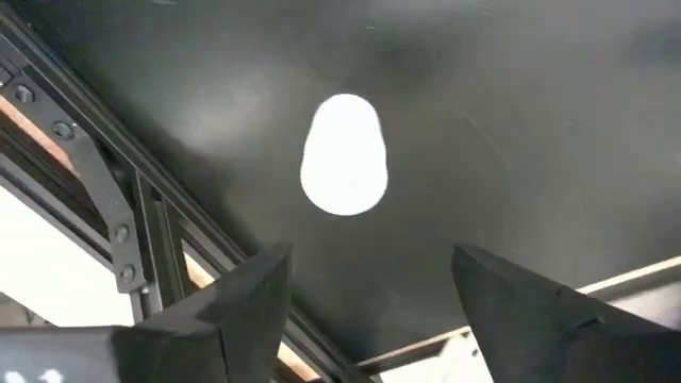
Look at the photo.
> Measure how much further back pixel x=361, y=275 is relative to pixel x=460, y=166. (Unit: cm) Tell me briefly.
Estimated 4.8 centimetres.
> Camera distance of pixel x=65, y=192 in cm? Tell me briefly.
Approximately 19.2 centimetres.
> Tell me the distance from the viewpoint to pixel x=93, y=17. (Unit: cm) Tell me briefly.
15.4 centimetres from the camera.
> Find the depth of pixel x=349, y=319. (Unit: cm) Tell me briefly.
Close to 26.4 centimetres.
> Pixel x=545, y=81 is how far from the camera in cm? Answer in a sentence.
The depth is 16.4 centimetres.
